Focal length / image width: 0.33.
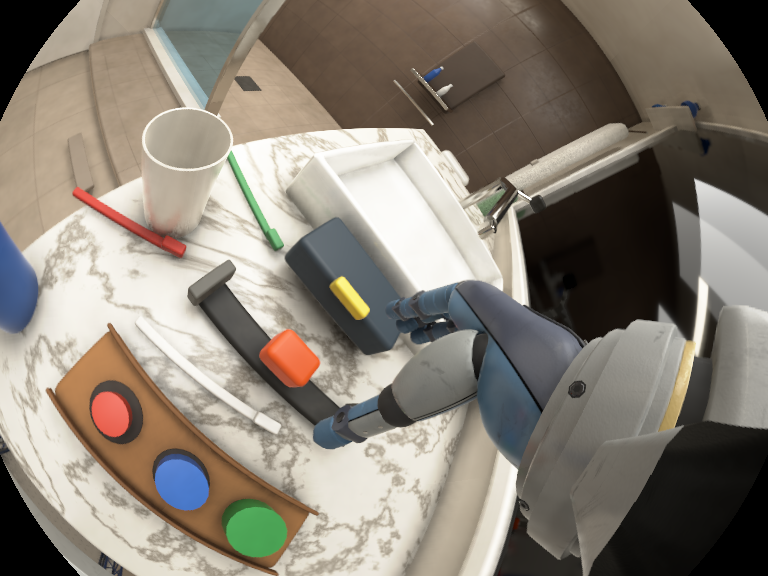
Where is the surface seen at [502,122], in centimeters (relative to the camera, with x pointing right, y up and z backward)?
(99.5, 138.9, -163.6)

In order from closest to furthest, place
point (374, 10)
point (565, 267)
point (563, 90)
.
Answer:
1. point (565, 267)
2. point (563, 90)
3. point (374, 10)

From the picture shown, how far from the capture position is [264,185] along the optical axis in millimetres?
334

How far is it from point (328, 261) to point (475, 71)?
2.186 m

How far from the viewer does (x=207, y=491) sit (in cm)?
12.2

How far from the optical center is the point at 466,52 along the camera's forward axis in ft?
4.316

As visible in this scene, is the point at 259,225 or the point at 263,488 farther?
the point at 259,225

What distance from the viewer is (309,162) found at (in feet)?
1.033

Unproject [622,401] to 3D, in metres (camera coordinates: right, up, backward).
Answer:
(0.040, -0.019, -0.026)

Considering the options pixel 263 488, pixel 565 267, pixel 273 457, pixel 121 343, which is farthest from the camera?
pixel 565 267

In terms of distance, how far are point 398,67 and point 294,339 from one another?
2510 millimetres

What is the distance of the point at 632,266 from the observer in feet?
1.286

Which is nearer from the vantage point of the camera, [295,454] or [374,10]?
[295,454]

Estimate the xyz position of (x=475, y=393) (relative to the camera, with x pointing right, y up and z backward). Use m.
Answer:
(0.030, -0.034, -0.073)

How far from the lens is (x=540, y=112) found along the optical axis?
4.714ft

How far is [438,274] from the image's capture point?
2.009ft

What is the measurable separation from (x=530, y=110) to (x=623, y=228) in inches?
66.33

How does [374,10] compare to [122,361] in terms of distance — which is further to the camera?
[374,10]

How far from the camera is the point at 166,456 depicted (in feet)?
0.396

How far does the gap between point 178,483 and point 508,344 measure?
0.246 meters

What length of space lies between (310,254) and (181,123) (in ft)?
0.679

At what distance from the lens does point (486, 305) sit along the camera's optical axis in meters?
0.088

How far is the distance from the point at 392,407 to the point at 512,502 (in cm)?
35.3
